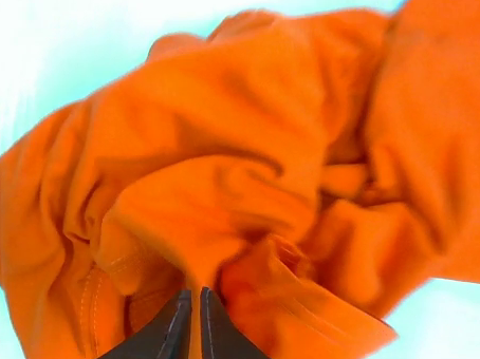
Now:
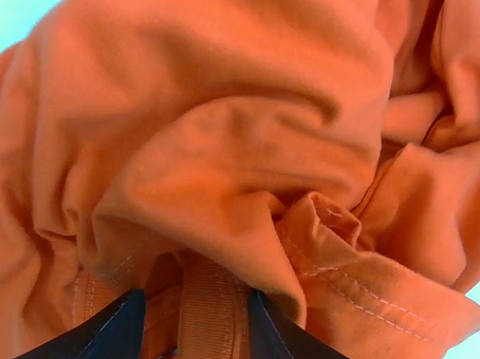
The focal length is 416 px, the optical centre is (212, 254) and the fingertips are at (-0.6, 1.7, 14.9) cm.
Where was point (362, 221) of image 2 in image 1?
[307, 255]
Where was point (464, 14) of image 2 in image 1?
[384, 116]
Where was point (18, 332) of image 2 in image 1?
[40, 312]
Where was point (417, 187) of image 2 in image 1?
[345, 231]
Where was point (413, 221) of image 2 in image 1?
[342, 256]
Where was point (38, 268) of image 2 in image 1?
[62, 263]
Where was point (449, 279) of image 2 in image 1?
[366, 301]
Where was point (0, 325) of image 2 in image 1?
[27, 306]
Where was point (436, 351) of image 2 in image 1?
[354, 356]
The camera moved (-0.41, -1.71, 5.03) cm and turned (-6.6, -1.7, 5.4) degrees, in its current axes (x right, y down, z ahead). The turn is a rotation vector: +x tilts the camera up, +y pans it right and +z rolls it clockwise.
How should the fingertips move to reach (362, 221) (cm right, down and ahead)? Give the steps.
Same point in image 1: (307, 255)
Lens distortion: small
With the camera's turn undone = (307, 255) rotated by (6.6, 1.7, -5.4) degrees = (318, 197)
Disparity in x = 318 - 362 = -44 px
Pixels from centre = 318 - 212 = 106 px
Depth = (focal length * move right - pixels from centre * move ahead) / disparity = (416 * (-0.41) - 106 * 5.03) / (-44) = (-170.56 - 533.18) / (-44) = -703.74 / (-44) = 16.0 cm
Right of the camera = (x - centre x) * depth / focal length = (362 - 212) * 16.0 / 416 = 5.8 cm
Down from the camera = (y - centre y) * depth / focal length = (221 - 254) * 16.0 / 416 = -1.3 cm
Offset = (right, down, depth) - fingertips = (5.8, -1.3, 16.0) - (-0.6, 1.7, 14.9) = (6.4, -3.0, 1.1) cm
If I closed now, would that point be between the fingertips? no
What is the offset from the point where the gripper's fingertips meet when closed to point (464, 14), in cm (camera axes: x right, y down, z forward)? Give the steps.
Same point in image 1: (384, 116)
Lens distortion: small
With the camera's turn undone = (384, 116) rotated by (6.6, 1.7, -5.4) degrees = (391, 41)
Disparity in x = 391 - 464 = -73 px
Pixels from centre = 391 - 212 = 179 px
Depth = (focal length * move right - pixels from centre * move ahead) / disparity = (416 * (-0.41) - 179 * 5.03) / (-73) = (-170.56 - 900.37) / (-73) = -1070.93 / (-73) = 14.7 cm
Right of the camera ≈ 9.0 cm
Down from the camera ≈ -8.6 cm
Offset = (right, down, depth) - fingertips = (9.0, -8.6, 14.7) - (-0.6, 1.7, 14.9) = (9.6, -10.3, -0.2) cm
If I closed now, would that point be between the fingertips? no
